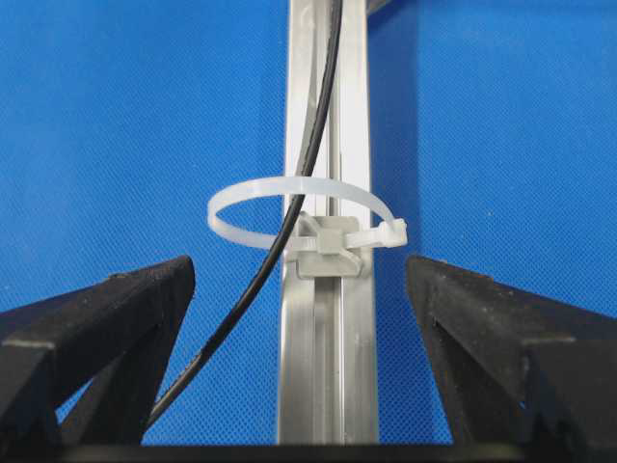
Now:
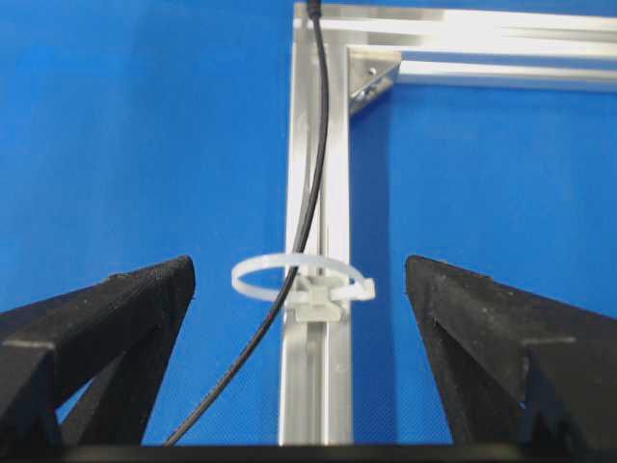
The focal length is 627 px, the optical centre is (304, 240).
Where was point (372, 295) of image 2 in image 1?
[403, 241]
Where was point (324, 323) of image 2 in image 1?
[337, 279]
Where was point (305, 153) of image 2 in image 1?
[310, 59]
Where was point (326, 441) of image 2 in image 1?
[340, 434]
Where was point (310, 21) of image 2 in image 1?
out of view
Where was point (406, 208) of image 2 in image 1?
[439, 134]
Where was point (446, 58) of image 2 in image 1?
out of view
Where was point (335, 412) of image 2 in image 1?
[354, 397]
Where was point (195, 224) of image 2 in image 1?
[168, 154]
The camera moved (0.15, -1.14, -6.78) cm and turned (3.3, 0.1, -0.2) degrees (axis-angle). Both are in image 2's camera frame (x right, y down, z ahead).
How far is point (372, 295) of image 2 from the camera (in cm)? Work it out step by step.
Same point in image 1: (403, 241)
Lens distortion: small
Without the rotation = (403, 241) rotated by (-3.3, -0.1, 0.2) degrees = (402, 277)
Parallax in x = 402 - 372 = 30 px
Pixels from centre = 402 - 304 = 98 px
Depth = (focal length × move right - pixels from centre × move ahead) / parallax = (627 × 0.15 - 98 × (-6.78)) / 30 = (94.05 - (-664.44)) / 30 = 758.49 / 30 = 25.3 cm
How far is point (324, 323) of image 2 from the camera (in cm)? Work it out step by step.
Same point in image 1: (337, 279)
Lens distortion: small
Without the rotation = (337, 279) rotated by (-3.3, -0.1, 0.2) degrees = (336, 316)
Parallax in x = 336 - 324 = 12 px
Pixels from centre = 336 - 304 = 32 px
Depth = (focal length × move right - pixels from centre × move ahead) / parallax = (627 × 0.15 - 32 × (-6.78)) / 12 = (94.05 - (-216.96)) / 12 = 311.01 / 12 = 25.9 cm
